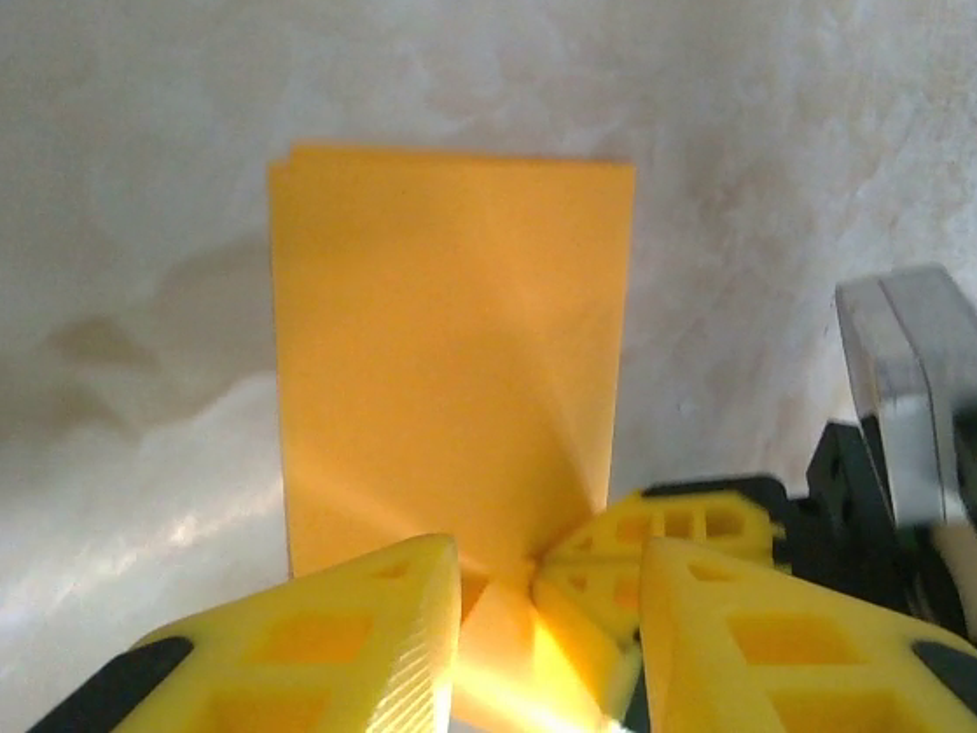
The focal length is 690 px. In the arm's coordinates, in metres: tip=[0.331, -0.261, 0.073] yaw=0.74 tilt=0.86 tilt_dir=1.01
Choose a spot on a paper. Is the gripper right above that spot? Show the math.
Paper: at (451, 349)
Going straight down, the gripper lands at: (321, 447)
Offset right in the image ≈ 0.033 m
Offset up in the image ≈ 0.012 m
Image right, in the arm's axes = (cos(yaw), sin(yaw)) = (cos(0.74), sin(0.74)) = (0.738, 0.674)
Image up, in the arm's axes = (-sin(yaw), cos(yaw)) = (-0.674, 0.738)
Move = offset right * image right + offset up * image up = 0.033 * (0.738, 0.674) + 0.012 * (-0.674, 0.738) = (0.016, 0.031) m
Goal = tip + move = (0.331, -0.261) + (0.016, 0.031) = (0.347, -0.230) m
Length of the move = sqrt(0.016^2 + 0.031^2) = 0.035 m
Lined up (within 0.02 m)? 0.035 >= 0.02, so no
